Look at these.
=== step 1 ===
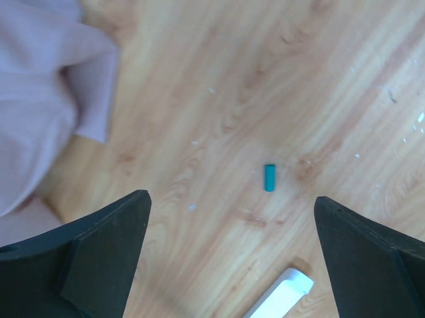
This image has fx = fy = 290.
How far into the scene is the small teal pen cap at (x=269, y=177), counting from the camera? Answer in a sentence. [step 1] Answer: The small teal pen cap at (x=269, y=177) has a depth from the camera of 12.6 inches.
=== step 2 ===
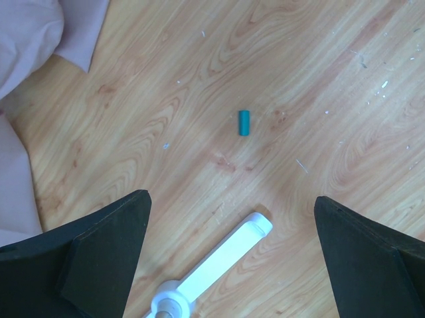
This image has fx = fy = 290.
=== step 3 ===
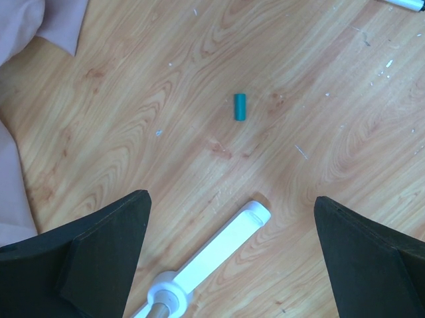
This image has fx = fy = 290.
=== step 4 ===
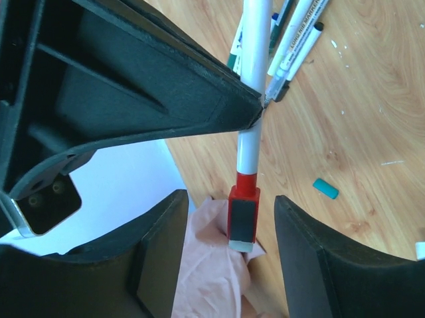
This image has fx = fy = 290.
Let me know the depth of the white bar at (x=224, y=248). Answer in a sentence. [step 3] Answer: The white bar at (x=224, y=248) is at a depth of 14.0 inches.
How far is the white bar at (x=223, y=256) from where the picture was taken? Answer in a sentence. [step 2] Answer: Looking through the camera, the white bar at (x=223, y=256) is about 14.5 inches away.
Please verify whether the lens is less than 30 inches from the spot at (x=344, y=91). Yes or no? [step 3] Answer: yes
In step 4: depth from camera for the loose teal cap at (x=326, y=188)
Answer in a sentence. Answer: The z-distance from the camera to the loose teal cap at (x=326, y=188) is 13.3 inches.
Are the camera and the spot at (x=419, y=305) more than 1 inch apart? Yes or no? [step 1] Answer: yes
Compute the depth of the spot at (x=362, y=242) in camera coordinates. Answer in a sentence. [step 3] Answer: From where the picture was taken, the spot at (x=362, y=242) is about 3.5 inches away.
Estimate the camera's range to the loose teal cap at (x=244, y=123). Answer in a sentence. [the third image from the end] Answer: The z-distance from the camera to the loose teal cap at (x=244, y=123) is 13.5 inches.
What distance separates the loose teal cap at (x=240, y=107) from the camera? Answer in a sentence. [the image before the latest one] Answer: The loose teal cap at (x=240, y=107) lies at roughly 12.8 inches from the camera.
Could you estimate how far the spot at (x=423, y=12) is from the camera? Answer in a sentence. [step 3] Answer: The camera sees the spot at (x=423, y=12) at a depth of 10.9 inches.
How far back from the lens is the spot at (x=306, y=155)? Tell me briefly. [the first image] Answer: The spot at (x=306, y=155) is at a depth of 12.3 inches.
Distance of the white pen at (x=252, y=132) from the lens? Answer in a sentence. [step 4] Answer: The white pen at (x=252, y=132) is at a depth of 4.4 inches.
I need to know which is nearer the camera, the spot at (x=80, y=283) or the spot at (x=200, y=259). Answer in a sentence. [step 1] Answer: Looking at the spot at (x=80, y=283) and the spot at (x=200, y=259), the camera sits closer to the spot at (x=80, y=283).
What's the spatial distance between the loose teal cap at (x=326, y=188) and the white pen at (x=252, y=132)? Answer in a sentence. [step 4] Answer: The loose teal cap at (x=326, y=188) and the white pen at (x=252, y=132) sit about 10.4 inches from each other.
